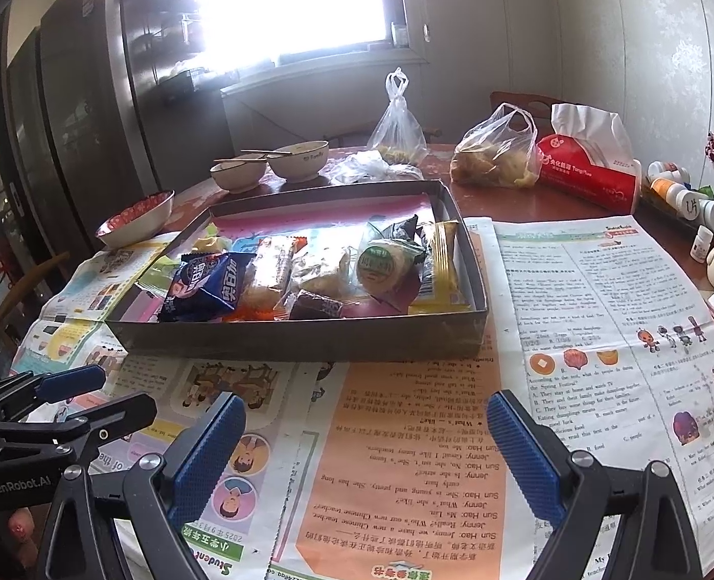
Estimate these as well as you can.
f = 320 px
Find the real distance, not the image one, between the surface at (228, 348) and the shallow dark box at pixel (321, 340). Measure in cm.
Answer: 7.1
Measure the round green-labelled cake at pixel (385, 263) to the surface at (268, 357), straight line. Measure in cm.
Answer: 10.3
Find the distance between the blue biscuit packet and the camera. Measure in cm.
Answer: 19.8
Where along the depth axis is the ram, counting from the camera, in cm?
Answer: Not in this picture
